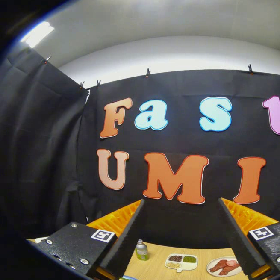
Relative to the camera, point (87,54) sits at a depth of 2.274 metres.
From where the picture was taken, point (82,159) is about 1.124 metres away.
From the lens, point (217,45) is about 1.158 metres away.
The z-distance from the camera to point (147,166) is 0.795 metres.
